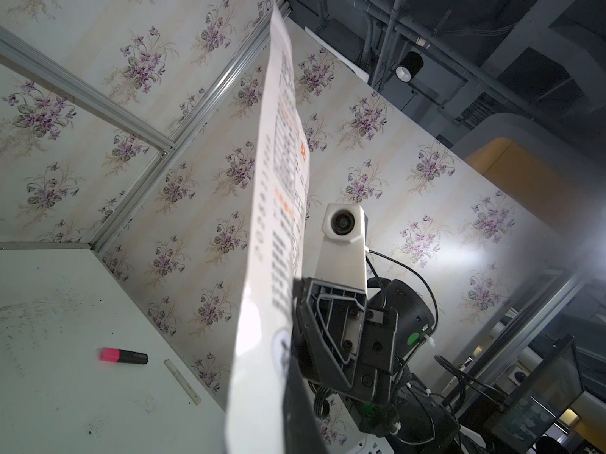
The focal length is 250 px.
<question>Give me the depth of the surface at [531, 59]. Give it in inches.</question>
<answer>79.8 inches</answer>
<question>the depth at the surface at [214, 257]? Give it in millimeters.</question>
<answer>791 millimeters</answer>
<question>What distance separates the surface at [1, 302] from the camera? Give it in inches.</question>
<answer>17.1 inches</answer>
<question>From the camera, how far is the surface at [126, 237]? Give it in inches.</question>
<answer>31.6 inches</answer>
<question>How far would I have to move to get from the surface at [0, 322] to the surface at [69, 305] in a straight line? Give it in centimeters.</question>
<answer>12.7 centimeters</answer>
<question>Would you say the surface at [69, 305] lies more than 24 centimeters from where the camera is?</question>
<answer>yes</answer>
